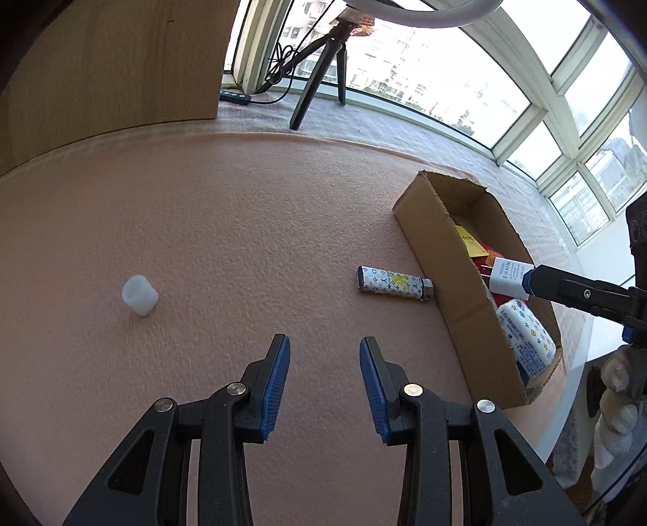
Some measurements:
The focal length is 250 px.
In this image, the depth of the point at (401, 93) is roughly 47 cm.
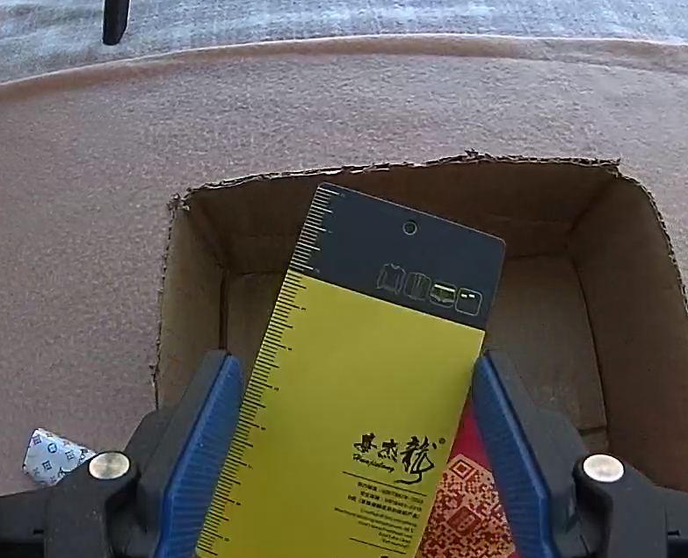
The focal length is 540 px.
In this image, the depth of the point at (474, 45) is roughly 28 cm.
